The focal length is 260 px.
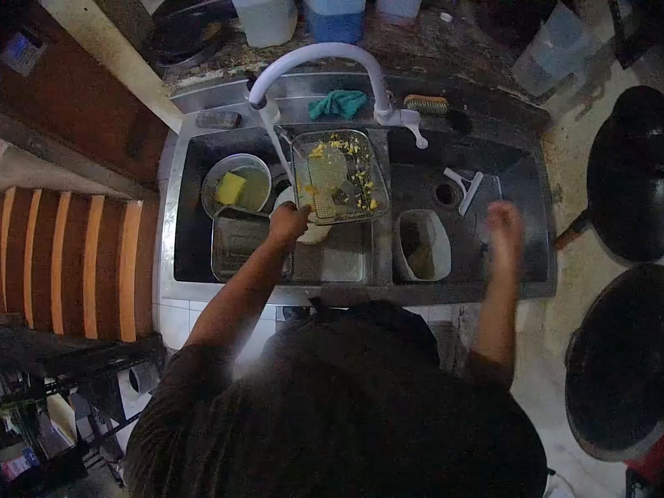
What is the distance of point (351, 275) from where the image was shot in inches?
31.18

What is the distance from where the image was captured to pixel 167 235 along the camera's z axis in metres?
0.590

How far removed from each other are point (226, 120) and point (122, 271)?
134.3cm

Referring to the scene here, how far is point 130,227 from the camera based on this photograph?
1258mm

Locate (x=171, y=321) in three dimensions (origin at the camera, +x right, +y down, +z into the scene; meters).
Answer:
(-1.090, 0.480, 1.425)

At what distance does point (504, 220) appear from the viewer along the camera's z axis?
399 millimetres

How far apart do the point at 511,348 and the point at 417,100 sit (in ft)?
2.112

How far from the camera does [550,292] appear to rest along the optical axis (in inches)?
22.66

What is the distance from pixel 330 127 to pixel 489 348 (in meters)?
0.637

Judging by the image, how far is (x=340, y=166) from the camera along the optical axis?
0.665 m

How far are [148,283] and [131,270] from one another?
184 mm

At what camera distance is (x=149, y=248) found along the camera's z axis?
1.449 m

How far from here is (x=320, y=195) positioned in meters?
0.619

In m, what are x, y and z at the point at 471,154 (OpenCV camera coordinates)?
(0.467, -0.321, 0.725)

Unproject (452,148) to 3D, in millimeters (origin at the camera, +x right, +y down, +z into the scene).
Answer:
(402, -340, 742)

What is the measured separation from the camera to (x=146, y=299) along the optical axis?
1367 mm

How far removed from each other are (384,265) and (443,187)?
0.432 m
